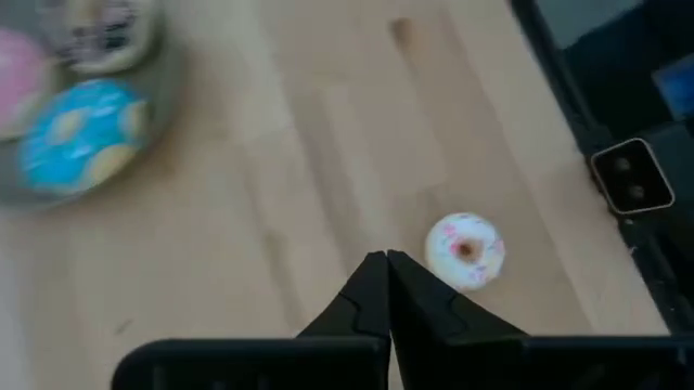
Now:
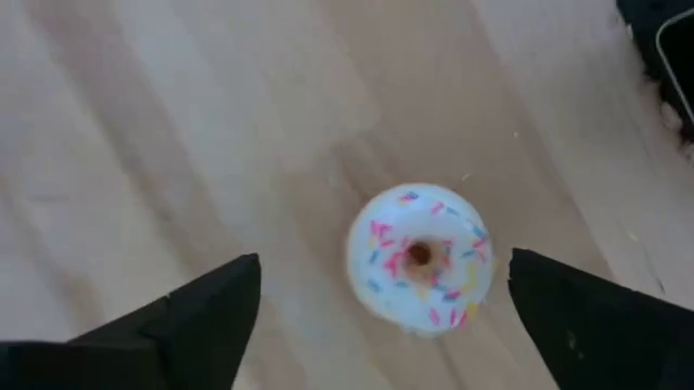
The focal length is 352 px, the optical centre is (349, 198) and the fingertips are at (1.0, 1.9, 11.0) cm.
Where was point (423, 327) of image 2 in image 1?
[468, 281]
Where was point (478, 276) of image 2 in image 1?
[495, 260]
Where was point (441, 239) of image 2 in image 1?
[478, 239]
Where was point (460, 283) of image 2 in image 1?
[486, 262]
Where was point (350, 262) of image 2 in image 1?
[429, 251]
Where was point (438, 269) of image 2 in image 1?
[475, 256]
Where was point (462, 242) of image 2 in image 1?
[489, 241]
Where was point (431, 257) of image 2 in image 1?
[471, 251]
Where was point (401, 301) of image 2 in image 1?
[455, 269]
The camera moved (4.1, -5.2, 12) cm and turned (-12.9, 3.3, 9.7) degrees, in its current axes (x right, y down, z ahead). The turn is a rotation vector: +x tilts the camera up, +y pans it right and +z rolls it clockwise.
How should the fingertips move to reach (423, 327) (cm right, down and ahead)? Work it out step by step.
In image 1: (468, 281)
Lens distortion: small
Without the rotation = (468, 281) rotated by (12.9, -3.3, -9.7) degrees = (449, 181)
Shift in y = 181 − 327 = -146 px
Pixels from centre = 181 − 198 = -17 px
Depth = (focal length × move down − pixels from centre × move ahead) / shift = (352 × (-5.2) − (-17) × 12) / (-146) = (-1830.4 − (-204)) / (-146) = -1626.4 / (-146) = 11.1 cm
Right of the camera = (x − centre x) × depth / focal length = (423 − 349) × 11.1 / 352 = 2.3 cm
Down from the camera = (y − centre y) × depth / focal length = (327 − 198) × 11.1 / 352 = 4.1 cm
Offset = (right, down, depth) − fingertips = (2.3, 4.1, 11.1) − (1.0, 1.9, 11.0) = (1.3, 2.2, 0.1) cm
Between the fingers? no
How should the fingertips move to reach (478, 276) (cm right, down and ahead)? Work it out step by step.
In image 1: (495, 260)
Lens distortion: small
Without the rotation = (495, 260) rotated by (12.9, -3.3, -9.7) degrees = (472, 157)
Shift in y = 157 − 276 = -119 px
Pixels from centre = 157 − 198 = -41 px
Depth = (focal length × move down − pixels from centre × move ahead) / shift = (352 × (-5.2) − (-41) × 12) / (-119) = (-1830.4 − (-492)) / (-119) = -1338.4 / (-119) = 11.2 cm
Right of the camera = (x − centre x) × depth / focal length = (478 − 349) × 11.2 / 352 = 4.1 cm
Down from the camera = (y − centre y) × depth / focal length = (276 − 198) × 11.2 / 352 = 2.5 cm
Offset = (right, down, depth) − fingertips = (4.1, 2.5, 11.2) − (1.0, 1.9, 11.0) = (3.1, 0.6, 0.2) cm
Between the fingers? maybe
